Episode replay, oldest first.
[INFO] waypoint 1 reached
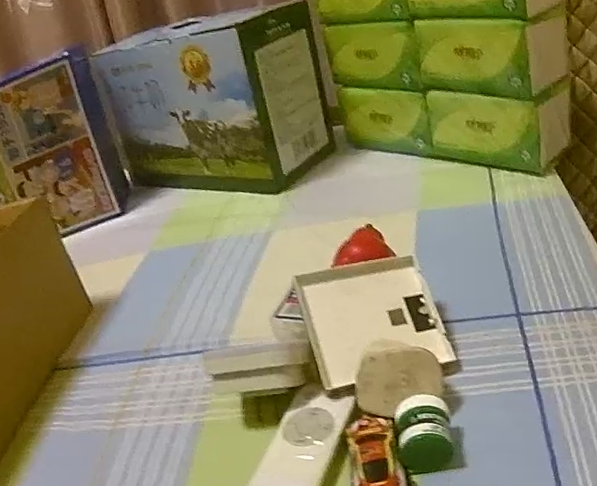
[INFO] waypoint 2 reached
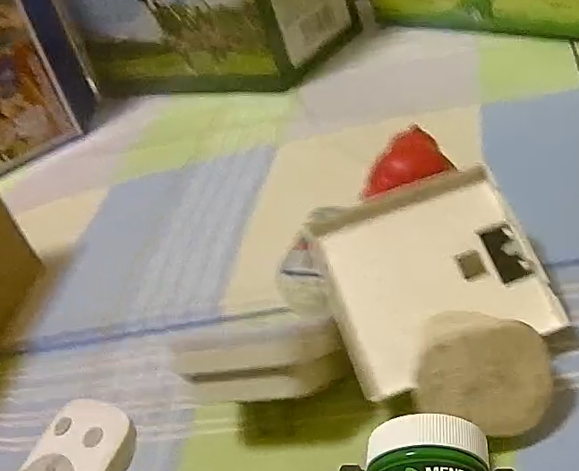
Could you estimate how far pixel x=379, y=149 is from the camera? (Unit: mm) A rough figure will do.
435 mm

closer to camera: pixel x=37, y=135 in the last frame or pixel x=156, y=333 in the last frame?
pixel x=156, y=333 in the last frame

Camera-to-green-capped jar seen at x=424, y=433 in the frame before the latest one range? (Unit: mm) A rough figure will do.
290 mm

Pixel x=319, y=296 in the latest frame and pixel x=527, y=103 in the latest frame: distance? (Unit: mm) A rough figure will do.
217 mm

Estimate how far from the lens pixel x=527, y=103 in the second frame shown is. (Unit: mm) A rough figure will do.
426 mm

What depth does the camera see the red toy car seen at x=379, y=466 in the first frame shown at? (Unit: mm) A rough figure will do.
290 mm

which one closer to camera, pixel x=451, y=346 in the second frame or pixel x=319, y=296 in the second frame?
pixel x=451, y=346 in the second frame

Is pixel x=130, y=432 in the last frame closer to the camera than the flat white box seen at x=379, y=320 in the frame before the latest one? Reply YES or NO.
YES

